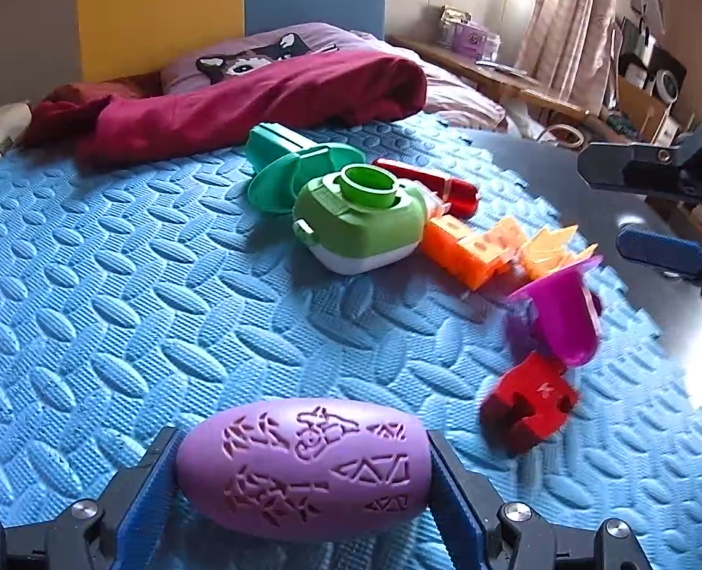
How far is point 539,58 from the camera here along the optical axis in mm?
1282

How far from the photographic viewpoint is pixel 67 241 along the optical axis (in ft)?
0.563

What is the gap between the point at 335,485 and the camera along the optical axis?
8.5 cm

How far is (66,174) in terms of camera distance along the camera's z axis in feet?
0.740

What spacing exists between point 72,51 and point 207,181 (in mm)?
750

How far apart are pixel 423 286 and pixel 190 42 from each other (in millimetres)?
826

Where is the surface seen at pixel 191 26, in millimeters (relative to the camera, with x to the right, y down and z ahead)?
(-324, -598, 649)

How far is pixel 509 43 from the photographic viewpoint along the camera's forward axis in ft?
4.182

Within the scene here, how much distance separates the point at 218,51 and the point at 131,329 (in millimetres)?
725

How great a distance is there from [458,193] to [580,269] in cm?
9.7

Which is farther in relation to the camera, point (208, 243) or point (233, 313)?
point (208, 243)

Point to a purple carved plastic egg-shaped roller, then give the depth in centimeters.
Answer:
[303,468], 8.6 centimeters

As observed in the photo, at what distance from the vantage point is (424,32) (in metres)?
1.173

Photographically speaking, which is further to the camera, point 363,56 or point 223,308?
point 363,56

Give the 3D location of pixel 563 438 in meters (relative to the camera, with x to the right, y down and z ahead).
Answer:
(0.099, 0.065, 0.142)

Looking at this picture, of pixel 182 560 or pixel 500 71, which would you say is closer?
pixel 182 560

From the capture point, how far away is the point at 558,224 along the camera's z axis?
292 mm

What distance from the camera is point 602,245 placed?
29.7 centimetres
